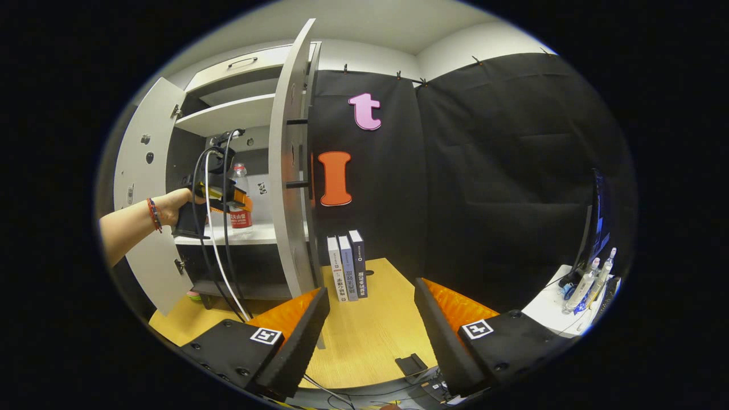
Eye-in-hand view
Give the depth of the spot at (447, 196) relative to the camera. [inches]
37.8
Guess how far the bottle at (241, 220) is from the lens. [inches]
16.8
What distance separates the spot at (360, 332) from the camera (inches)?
18.3
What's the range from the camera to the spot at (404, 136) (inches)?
40.1
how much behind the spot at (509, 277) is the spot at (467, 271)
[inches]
8.9
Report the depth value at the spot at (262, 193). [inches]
27.6
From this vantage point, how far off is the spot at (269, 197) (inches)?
28.0
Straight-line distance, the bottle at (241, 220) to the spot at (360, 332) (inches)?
21.1
